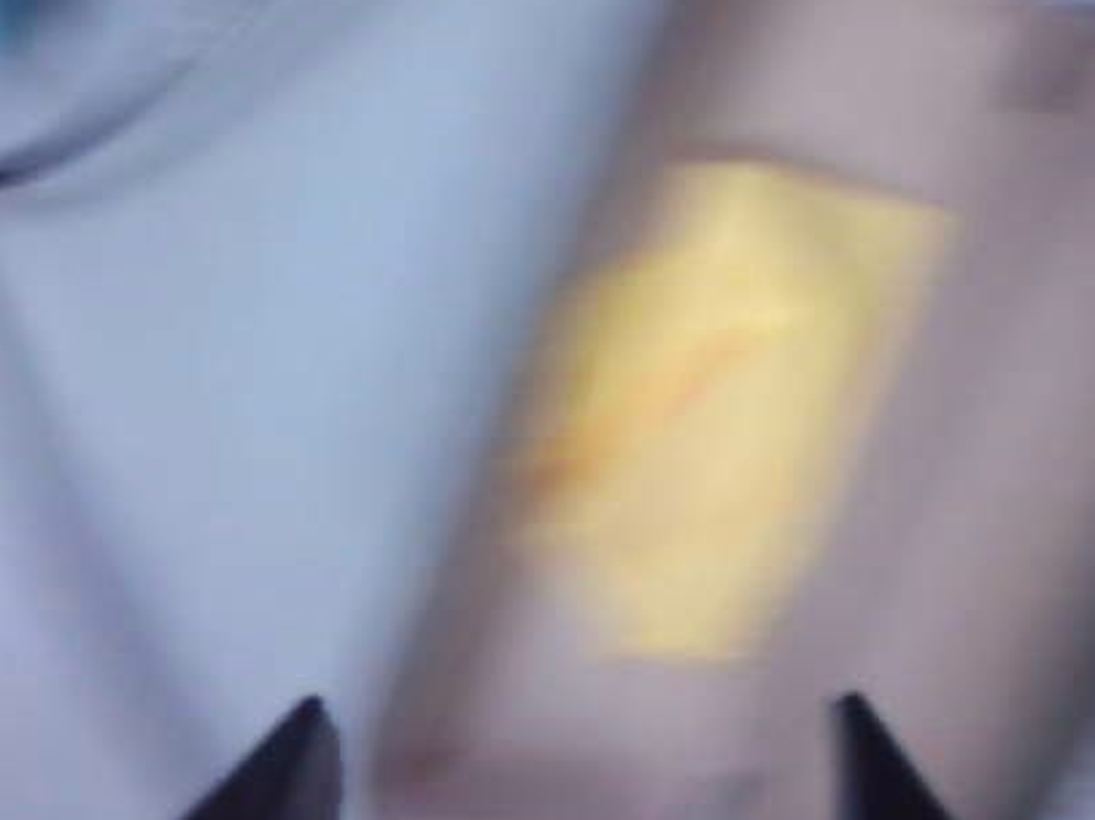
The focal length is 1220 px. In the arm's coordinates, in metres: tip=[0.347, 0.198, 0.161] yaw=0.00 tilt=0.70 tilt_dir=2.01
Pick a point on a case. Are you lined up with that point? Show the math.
Case: pixel (902, 378)
Where the gripper would land, going straight down: (900, 510)
Offset right in the image ≈ 0.000 m
Offset up in the image ≈ 0.022 m
Image right, in the arm's axes = (cos(yaw), sin(yaw)) = (cos(0.00), sin(0.00)) = (1.000, 0.000)
Image up, in the arm's axes = (-sin(yaw), cos(yaw)) = (0.000, 1.000)
Move = offset right × image right + offset up × image up = 0.000 × (1.000, 0.000) + 0.022 × (0.000, 1.000) = (0.000, 0.022) m
New position = tip + move = (0.347, 0.198) + (0.000, 0.022) = (0.347, 0.220) m
Distance to move = √(0.000² + 0.022²) = 0.022 m
Lined up (within 0.02 m)? 0.022 ≥ 0.02, so no
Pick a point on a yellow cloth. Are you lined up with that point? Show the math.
Yellow cloth: pixel (713, 408)
Where the gripper would land, going straight down: (900, 510)
Offset right in the image ≈ -0.031 m
Offset up in the image ≈ 0.016 m
Image right, in the arm's axes = (cos(yaw), sin(yaw)) = (cos(0.00), sin(0.00)) = (1.000, 0.000)
Image up, in the arm's axes = (-sin(yaw), cos(yaw)) = (0.000, 1.000)
Move = offset right × image right + offset up × image up = -0.031 × (1.000, 0.000) + 0.016 × (0.000, 1.000) = (-0.031, 0.016) m
New position = tip + move = (0.347, 0.198) + (-0.031, 0.016) = (0.316, 0.214) m
Distance to move = √((-0.031)² + 0.016²) = 0.035 m
Lined up (within 0.02 m)? 0.035 ≥ 0.02, so no
